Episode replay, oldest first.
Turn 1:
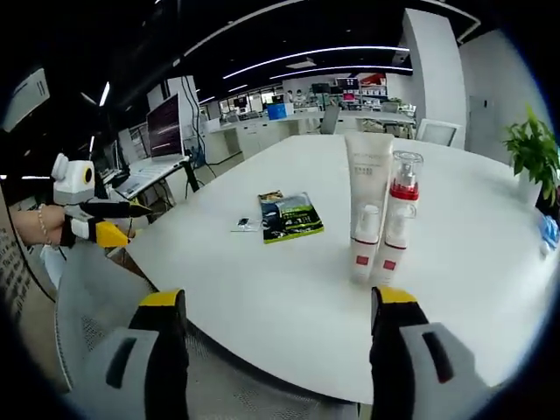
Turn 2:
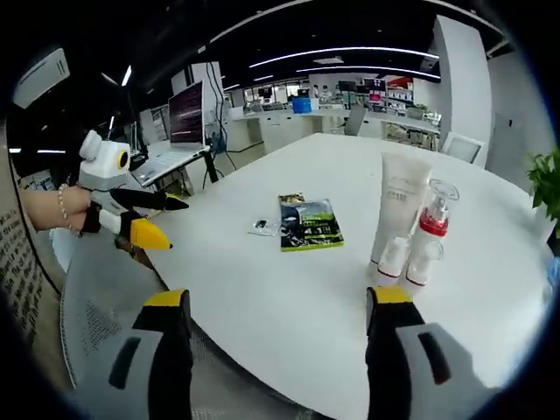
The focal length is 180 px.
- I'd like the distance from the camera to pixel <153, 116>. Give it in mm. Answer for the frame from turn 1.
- About 587 mm.
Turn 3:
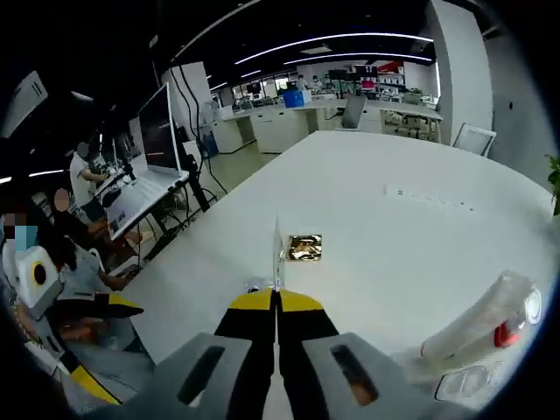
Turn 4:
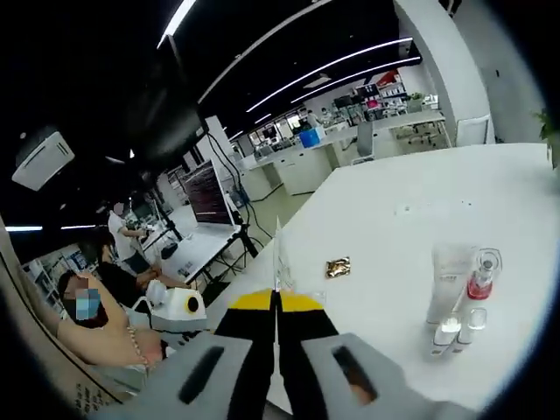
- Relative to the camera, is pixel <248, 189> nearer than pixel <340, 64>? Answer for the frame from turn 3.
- Yes.
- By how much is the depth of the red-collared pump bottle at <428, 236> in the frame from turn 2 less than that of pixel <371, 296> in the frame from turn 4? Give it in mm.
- 160 mm.
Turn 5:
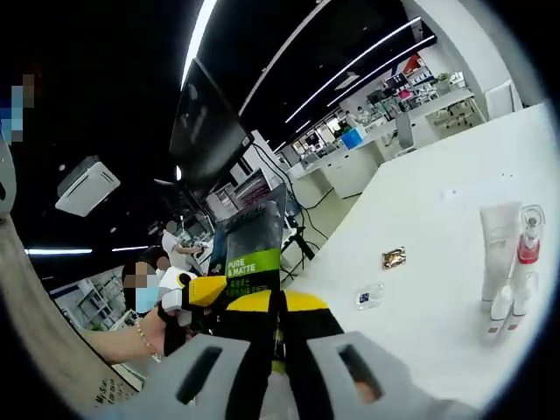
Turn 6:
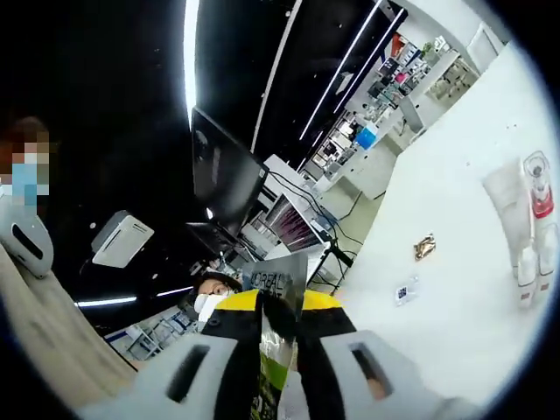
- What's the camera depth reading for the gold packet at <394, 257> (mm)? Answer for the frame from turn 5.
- About 376 mm.
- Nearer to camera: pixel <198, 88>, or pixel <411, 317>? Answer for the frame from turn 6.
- Pixel <411, 317>.
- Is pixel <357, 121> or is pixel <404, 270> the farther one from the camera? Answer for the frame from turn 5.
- Pixel <357, 121>.
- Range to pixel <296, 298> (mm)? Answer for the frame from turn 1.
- About 229 mm.
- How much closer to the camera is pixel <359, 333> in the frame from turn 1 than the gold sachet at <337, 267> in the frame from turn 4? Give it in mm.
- 268 mm.
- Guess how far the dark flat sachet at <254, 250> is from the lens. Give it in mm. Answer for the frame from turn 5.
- About 153 mm.
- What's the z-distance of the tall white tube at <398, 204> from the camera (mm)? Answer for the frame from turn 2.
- About 177 mm.
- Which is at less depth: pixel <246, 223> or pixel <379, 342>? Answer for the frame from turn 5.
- Pixel <246, 223>.
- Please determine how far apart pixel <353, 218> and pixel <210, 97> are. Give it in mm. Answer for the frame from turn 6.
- About 3100 mm.
